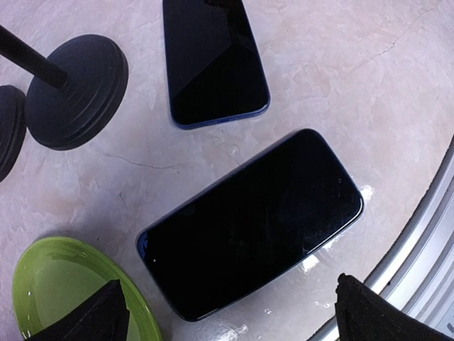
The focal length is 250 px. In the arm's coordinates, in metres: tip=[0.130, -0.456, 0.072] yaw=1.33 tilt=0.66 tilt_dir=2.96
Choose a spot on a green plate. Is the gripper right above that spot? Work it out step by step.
Green plate: pixel (57, 291)
Spot straight below the gripper: (235, 269)
Gap right in the image ~ -0.146 m
Gap up in the image ~ -0.032 m
Image right, in the arm's axes = (cos(yaw), sin(yaw)) = (cos(1.33), sin(1.33)) = (0.238, 0.971)
Image up, in the arm's axes = (-sin(yaw), cos(yaw)) = (-0.971, 0.238)
Move = gap right * image right + gap up * image up = -0.146 * (0.238, 0.971) + (-0.032) * (-0.971, 0.238) = (-0.004, -0.149) m
Goal = tip + move = (0.130, -0.456) + (-0.004, -0.149) = (0.126, -0.605) m
Distance to move = sqrt((-0.004)**2 + (-0.149)**2) = 0.149 m
Lined up (within 0.02 m)? 0.149 >= 0.02, so no
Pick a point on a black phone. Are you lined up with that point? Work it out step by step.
Black phone: pixel (252, 223)
Spot straight below the gripper: (235, 269)
Gap right in the image ~ 0.011 m
Gap up in the image ~ 0.030 m
Image right, in the arm's axes = (cos(yaw), sin(yaw)) = (cos(1.33), sin(1.33)) = (0.238, 0.971)
Image up, in the arm's axes = (-sin(yaw), cos(yaw)) = (-0.971, 0.238)
Move = gap right * image right + gap up * image up = 0.011 * (0.238, 0.971) + 0.030 * (-0.971, 0.238) = (-0.027, 0.018) m
Goal = tip + move = (0.130, -0.456) + (-0.027, 0.018) = (0.103, -0.438) m
Distance to move = sqrt((-0.027)**2 + 0.018**2) = 0.032 m
Lined up (within 0.02 m)? 0.032 >= 0.02, so no
